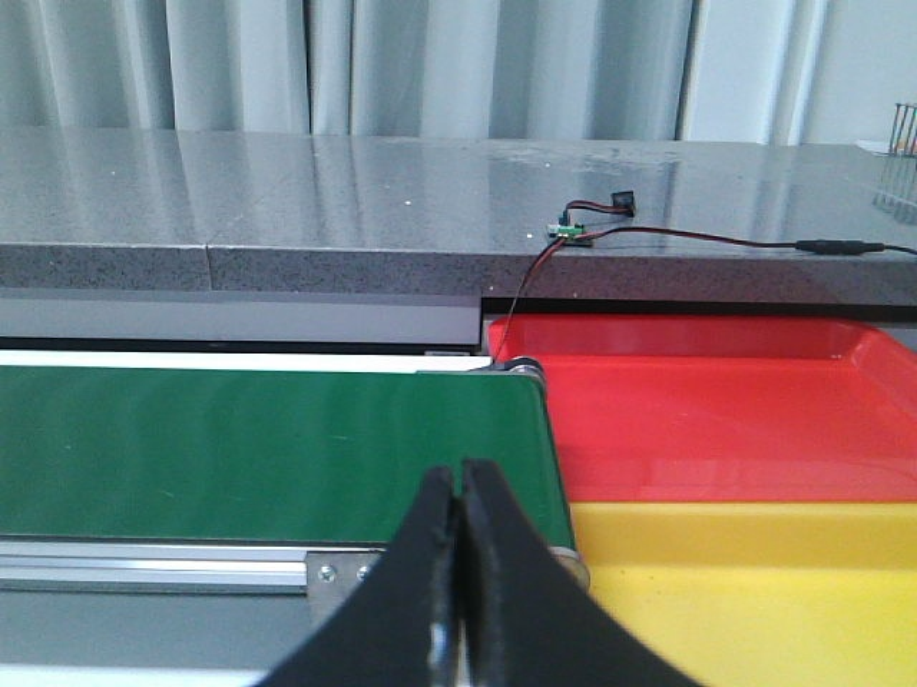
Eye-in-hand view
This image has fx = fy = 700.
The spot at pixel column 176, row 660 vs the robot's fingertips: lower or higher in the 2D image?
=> The spot at pixel column 176, row 660 is lower in the 2D image.
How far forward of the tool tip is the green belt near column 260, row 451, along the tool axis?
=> 20.3 cm ahead.
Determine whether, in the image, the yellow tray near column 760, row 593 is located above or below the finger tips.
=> The yellow tray near column 760, row 593 appears below the finger tips in the image.
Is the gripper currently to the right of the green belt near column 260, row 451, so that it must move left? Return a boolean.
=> true
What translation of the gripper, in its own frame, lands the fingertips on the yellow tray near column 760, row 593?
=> It's 14.8 cm right, 17.8 cm down and 18.9 cm forward in the gripper's frame.
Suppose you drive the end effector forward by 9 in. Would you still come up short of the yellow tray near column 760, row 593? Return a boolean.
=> false
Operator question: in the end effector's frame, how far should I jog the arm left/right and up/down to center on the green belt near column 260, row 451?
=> The alignment correction needed for the green belt near column 260, row 451 in the gripper's own frame is 9.9 cm left and 10.7 cm down.
